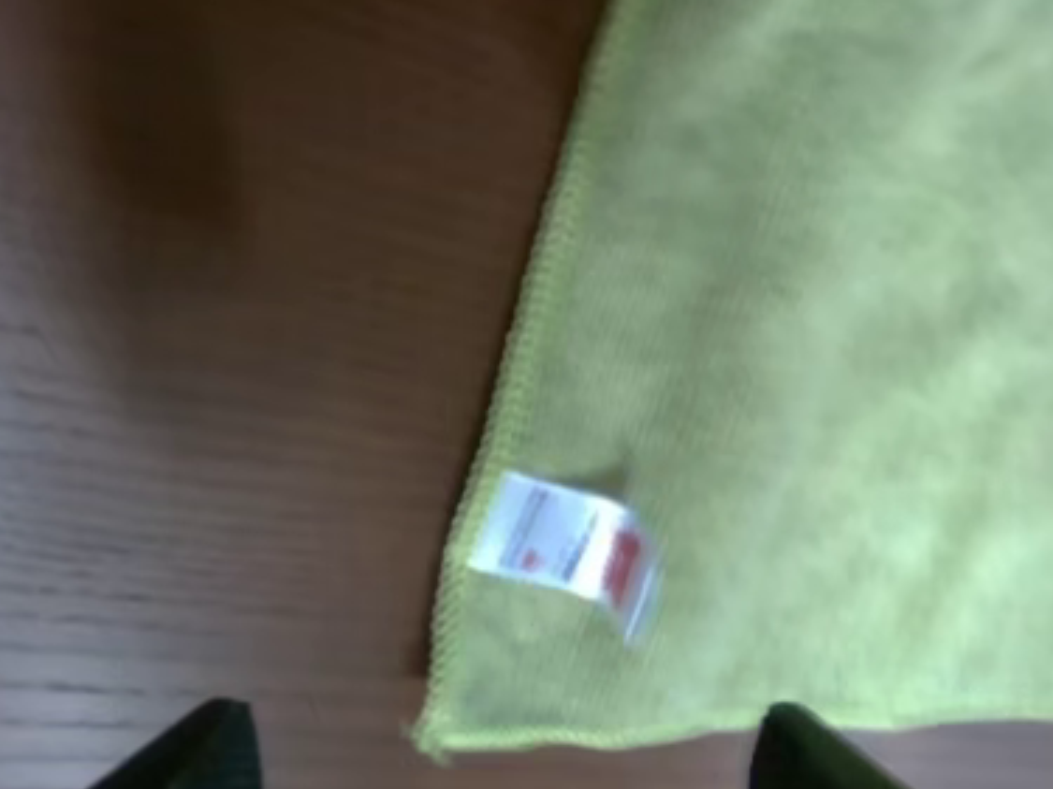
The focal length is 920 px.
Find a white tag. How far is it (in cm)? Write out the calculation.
Pixel: (560, 537)
Edges: (555, 587), (597, 495)
Size in the image = sqrt((597 - 555)**2 + (587 - 495)**2) = 101 px
Physical size ~ 2.1 cm
Depth = focal length * physical size / size in the image = 920 * 2.1 / 101 = 19.1 cm
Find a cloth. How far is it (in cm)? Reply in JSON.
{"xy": [947, 338], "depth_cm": 20.7}
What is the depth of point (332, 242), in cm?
14.5
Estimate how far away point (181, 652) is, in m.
0.160
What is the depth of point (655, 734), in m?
0.214
